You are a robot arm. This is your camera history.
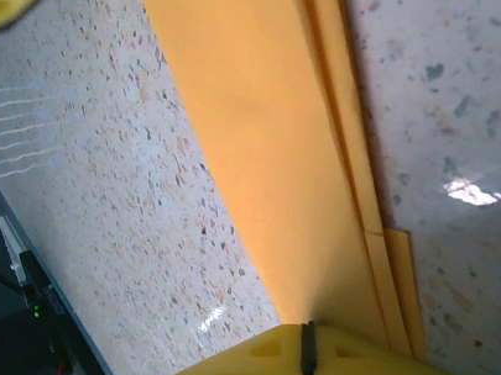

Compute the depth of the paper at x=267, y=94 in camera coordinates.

7.9 cm.

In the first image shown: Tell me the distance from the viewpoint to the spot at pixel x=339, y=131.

7.0 cm.

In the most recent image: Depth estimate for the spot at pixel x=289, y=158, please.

8.1 cm.

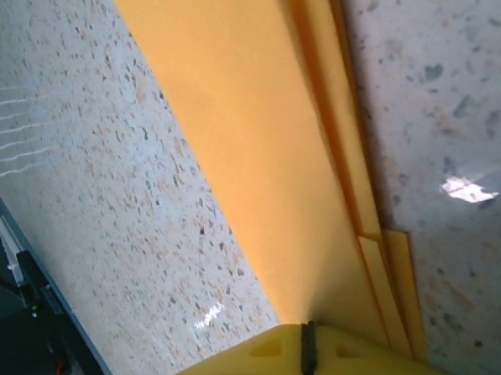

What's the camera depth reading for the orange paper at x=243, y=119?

8.7 cm.

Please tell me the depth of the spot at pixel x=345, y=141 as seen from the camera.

6.8 cm.

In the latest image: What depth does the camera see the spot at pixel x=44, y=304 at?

42.5 cm.

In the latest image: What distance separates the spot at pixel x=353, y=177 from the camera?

6.9 cm.

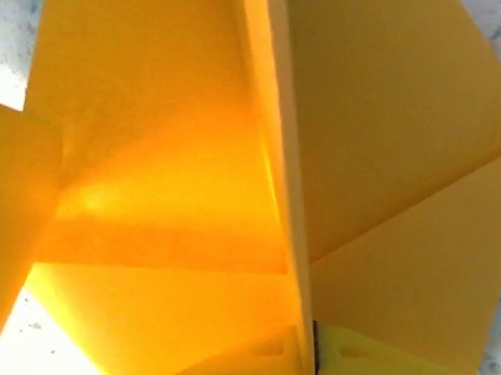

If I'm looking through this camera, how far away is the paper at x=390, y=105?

8.5 cm.

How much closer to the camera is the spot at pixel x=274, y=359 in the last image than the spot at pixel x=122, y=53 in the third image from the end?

5.9 cm.

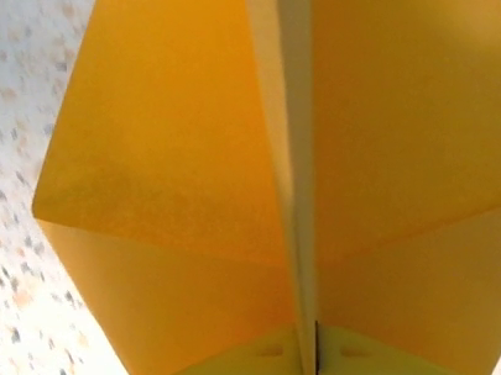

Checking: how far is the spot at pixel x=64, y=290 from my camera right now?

13.8 cm.

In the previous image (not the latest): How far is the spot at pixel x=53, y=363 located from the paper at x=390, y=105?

11.3 cm.

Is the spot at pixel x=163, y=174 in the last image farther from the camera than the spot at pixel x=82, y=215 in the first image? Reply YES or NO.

NO.

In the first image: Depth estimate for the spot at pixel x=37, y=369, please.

39.8 cm.

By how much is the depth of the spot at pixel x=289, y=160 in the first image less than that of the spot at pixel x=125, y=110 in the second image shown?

6.3 cm.

